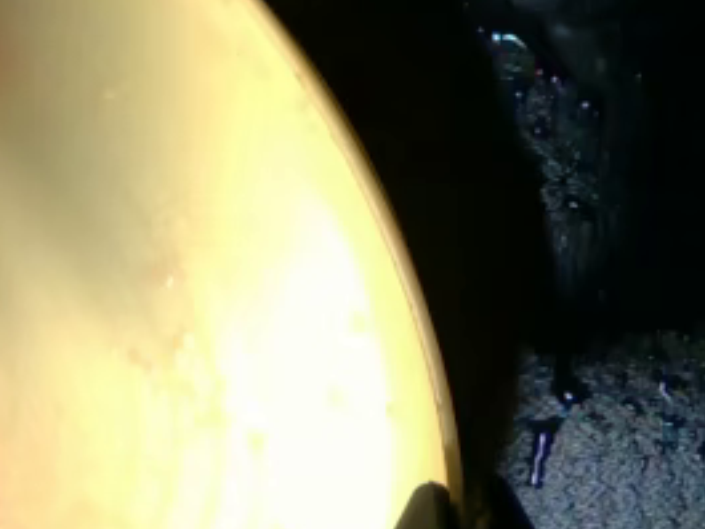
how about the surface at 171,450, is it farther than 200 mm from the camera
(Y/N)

N.

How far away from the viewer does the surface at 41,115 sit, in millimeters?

I'd say 125 mm.

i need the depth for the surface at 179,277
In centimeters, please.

Looks like 12.3 cm.

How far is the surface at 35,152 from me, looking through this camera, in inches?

Roughly 5.0 in.

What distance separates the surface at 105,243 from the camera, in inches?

Looks like 5.0 in.

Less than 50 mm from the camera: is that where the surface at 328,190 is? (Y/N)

N.

